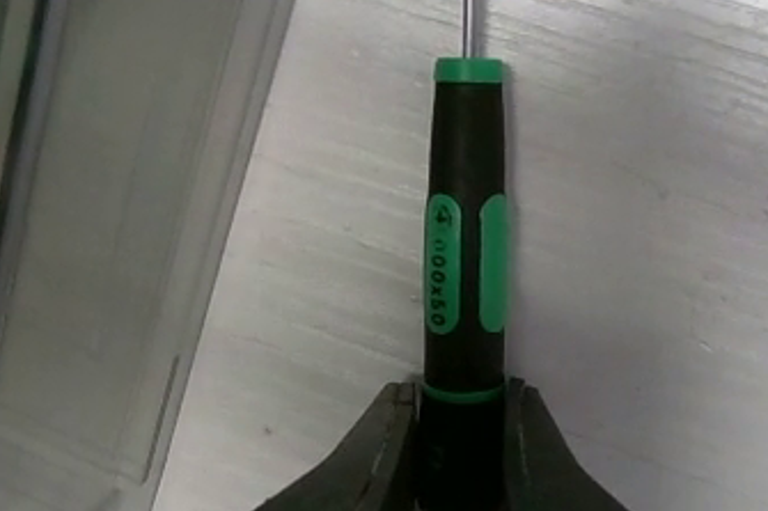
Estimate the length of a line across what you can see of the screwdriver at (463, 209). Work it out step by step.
Real span ≈ 1.2 cm
Endpoints: (428, 209), (508, 209)
Span in the image = 508 - 428 = 80 px
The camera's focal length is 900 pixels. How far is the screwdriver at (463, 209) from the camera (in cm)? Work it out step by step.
Distance from the camera = focal length * real span / span in the image = 900 * 1.2 / 80 = 13.5 cm
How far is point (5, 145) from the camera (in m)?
0.144
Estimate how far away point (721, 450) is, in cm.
14.5
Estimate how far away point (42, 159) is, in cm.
14.4
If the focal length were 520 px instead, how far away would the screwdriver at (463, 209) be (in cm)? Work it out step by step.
Distance from the camera = focal length * real span / span in the image = 520 * 1.2 / 80 = 7.8 cm
